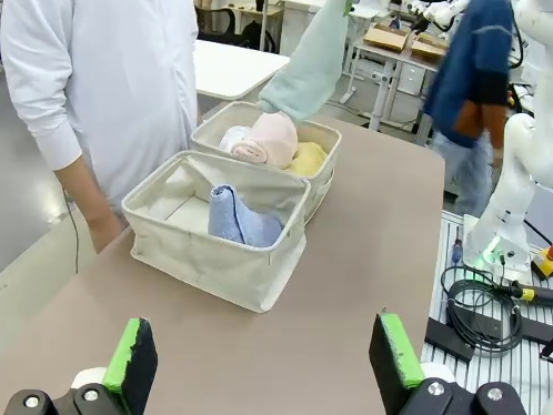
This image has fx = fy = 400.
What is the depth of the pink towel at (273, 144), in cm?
80.0
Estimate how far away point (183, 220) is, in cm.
80.0
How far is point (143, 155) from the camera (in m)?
0.847
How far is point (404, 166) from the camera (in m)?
1.054
